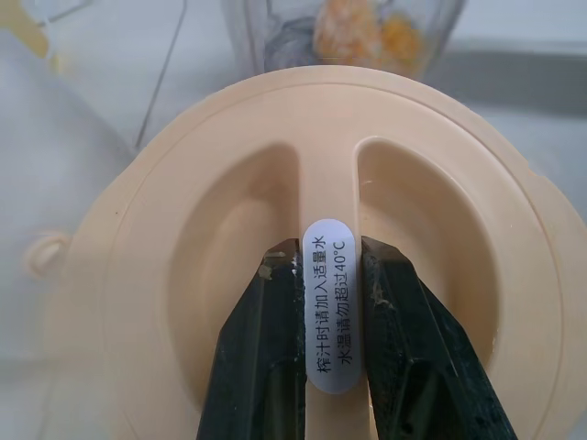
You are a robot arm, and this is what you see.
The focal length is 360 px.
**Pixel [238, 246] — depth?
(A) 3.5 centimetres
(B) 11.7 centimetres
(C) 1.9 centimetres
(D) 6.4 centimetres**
B

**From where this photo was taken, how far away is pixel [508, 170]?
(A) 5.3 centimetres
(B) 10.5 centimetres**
B

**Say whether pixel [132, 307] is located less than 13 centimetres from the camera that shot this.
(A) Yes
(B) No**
A

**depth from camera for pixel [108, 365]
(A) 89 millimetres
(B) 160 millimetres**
A

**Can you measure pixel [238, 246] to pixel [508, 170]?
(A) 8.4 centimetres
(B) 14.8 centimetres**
A

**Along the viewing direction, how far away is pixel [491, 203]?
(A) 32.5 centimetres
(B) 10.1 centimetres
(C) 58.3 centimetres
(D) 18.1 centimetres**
B

